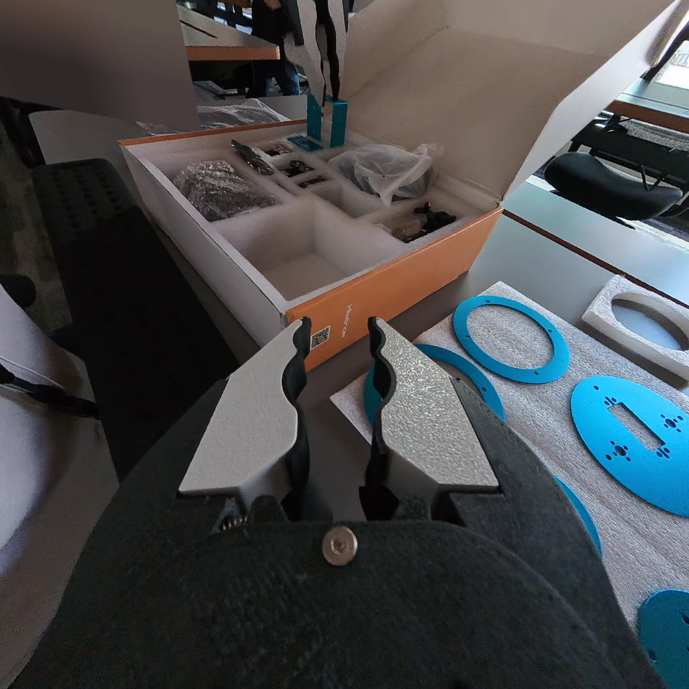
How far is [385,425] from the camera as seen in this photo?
0.08 metres

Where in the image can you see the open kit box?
(392,283)

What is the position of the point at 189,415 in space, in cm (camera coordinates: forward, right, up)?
(8.1, -4.3, -2.0)

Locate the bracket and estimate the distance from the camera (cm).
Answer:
(338, 122), 39.4 cm

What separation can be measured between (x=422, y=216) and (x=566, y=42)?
35.5 centimetres

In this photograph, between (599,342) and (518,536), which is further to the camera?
(599,342)

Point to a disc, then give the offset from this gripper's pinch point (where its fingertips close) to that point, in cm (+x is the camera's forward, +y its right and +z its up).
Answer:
(634, 440), offset (9.0, 24.6, -9.4)

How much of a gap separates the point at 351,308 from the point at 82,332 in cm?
22.8

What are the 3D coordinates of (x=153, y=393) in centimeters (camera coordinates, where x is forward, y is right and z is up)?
(21.5, -14.2, -3.6)

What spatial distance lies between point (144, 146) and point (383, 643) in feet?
1.53

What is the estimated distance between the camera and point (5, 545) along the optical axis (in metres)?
0.17

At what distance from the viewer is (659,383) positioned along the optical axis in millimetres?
286

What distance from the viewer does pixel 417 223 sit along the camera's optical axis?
32.5cm

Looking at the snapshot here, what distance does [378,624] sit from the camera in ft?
0.14

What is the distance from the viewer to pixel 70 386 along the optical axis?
23.5 centimetres

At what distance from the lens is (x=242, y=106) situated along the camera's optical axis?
71.6 cm

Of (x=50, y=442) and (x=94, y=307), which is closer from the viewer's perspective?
(x=50, y=442)

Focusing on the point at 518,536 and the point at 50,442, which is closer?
the point at 518,536

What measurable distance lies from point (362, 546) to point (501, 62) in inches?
24.51

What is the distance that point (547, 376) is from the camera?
0.28m
